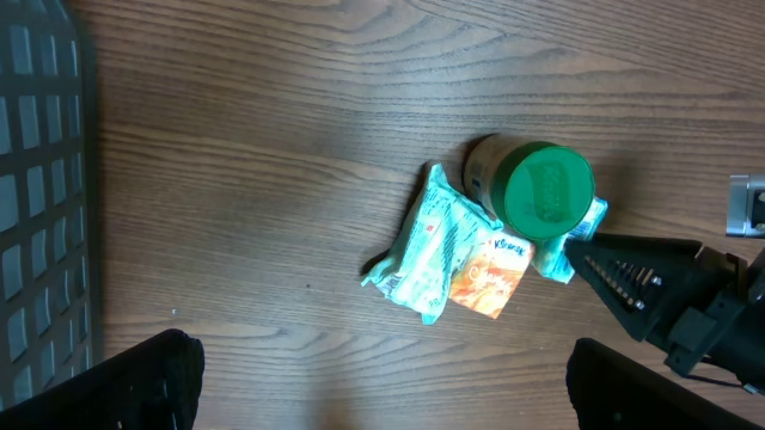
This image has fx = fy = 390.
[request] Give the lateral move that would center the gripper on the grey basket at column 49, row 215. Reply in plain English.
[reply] The side offset from the fingertips to the grey basket at column 49, row 215 works out to 19.0 cm left.
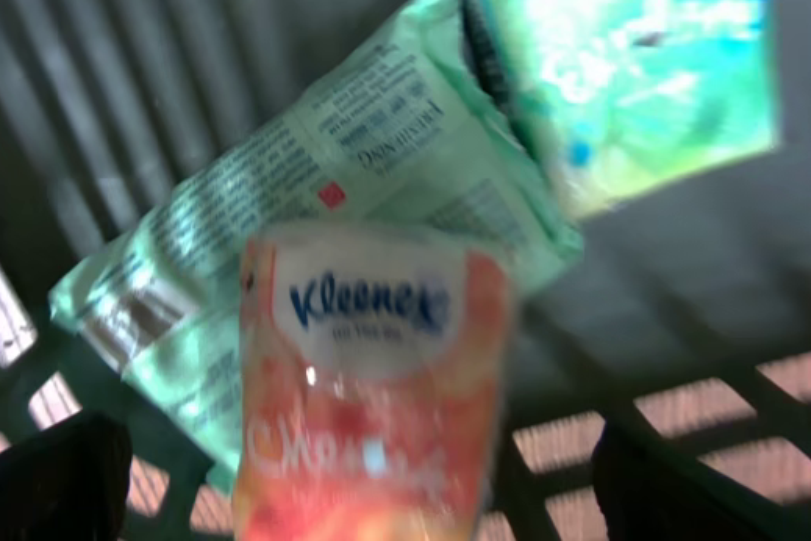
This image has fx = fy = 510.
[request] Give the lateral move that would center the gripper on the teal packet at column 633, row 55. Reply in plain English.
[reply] The side offset from the fingertips to the teal packet at column 633, row 55 works out to 5.7 cm right.
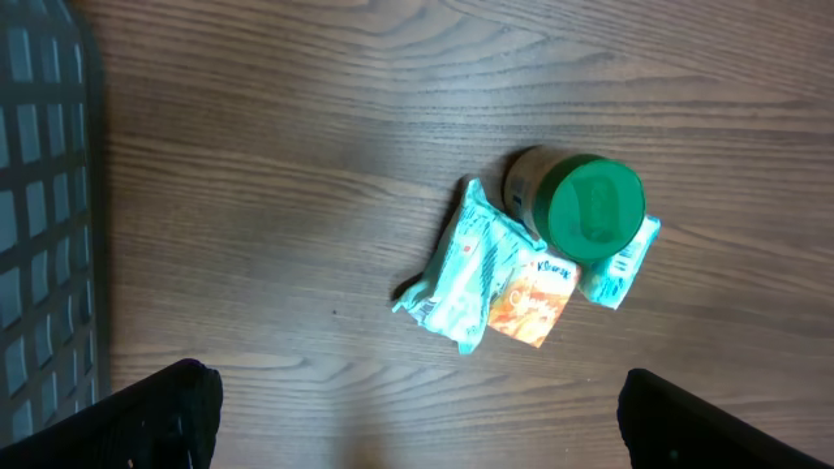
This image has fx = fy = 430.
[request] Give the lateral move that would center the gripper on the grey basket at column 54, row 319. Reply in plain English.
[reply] The side offset from the fingertips to the grey basket at column 54, row 319 works out to 19.8 cm left.
